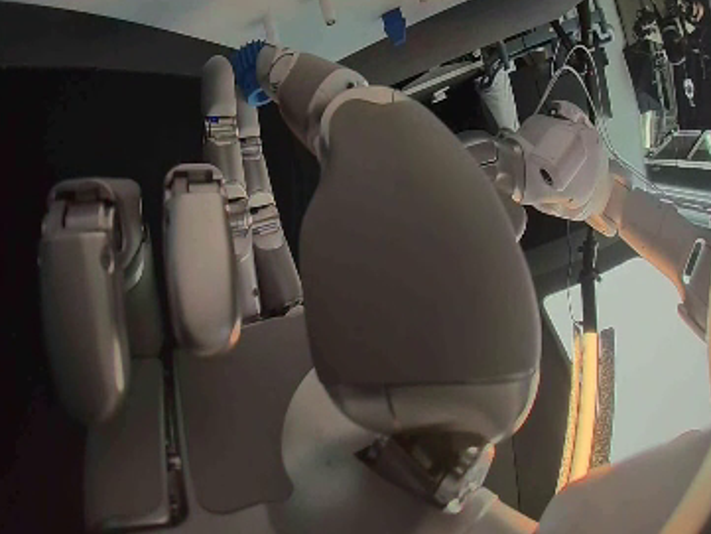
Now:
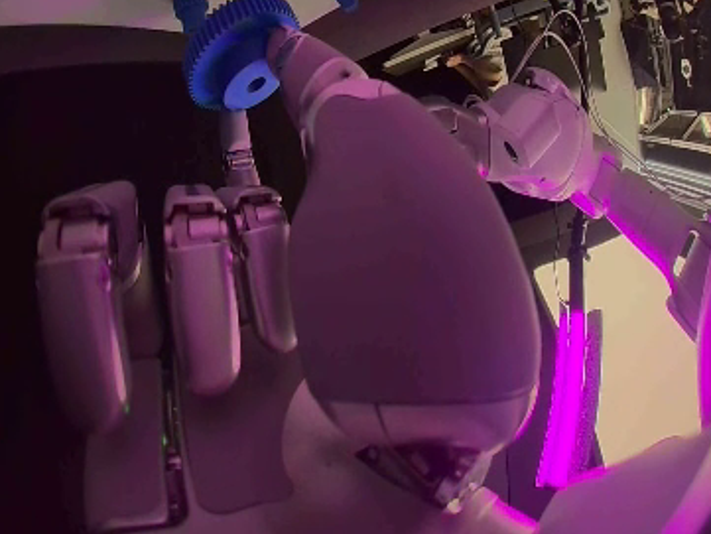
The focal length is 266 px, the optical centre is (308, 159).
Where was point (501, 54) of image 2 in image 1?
[509, 85]
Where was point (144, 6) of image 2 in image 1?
[229, 22]
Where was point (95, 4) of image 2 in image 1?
[188, 12]
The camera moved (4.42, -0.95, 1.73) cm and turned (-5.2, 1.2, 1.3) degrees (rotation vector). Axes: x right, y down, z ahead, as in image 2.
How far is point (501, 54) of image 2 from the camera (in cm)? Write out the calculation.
In image 1: (509, 85)
Lens distortion: too large to triangulate
Estimated depth ≈ 119.4 cm
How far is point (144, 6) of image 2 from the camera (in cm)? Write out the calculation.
In image 1: (229, 22)
Lens distortion: too large to triangulate
Estimated depth ≈ 13.6 cm
